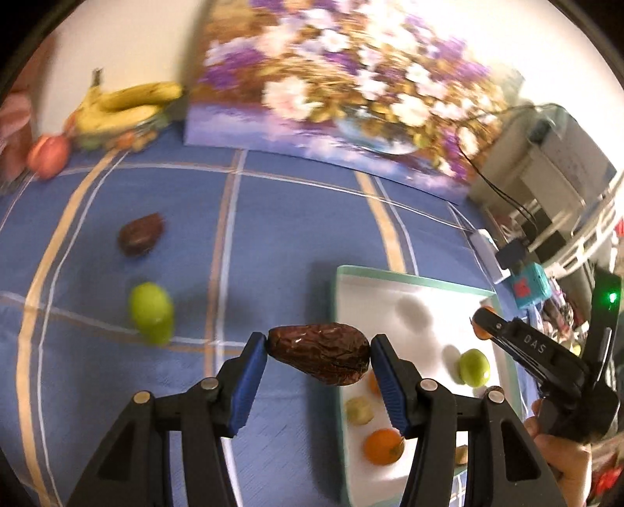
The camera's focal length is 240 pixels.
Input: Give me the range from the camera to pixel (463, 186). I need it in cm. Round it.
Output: Approximately 43 centimetres
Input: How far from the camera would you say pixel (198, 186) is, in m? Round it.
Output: Approximately 0.25 metres
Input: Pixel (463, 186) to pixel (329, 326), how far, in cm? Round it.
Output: Approximately 50 centimetres
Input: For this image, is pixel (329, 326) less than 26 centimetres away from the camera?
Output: Yep
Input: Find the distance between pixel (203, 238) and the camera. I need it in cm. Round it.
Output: Approximately 22 centimetres
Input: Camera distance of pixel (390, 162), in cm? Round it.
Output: Approximately 38 centimetres
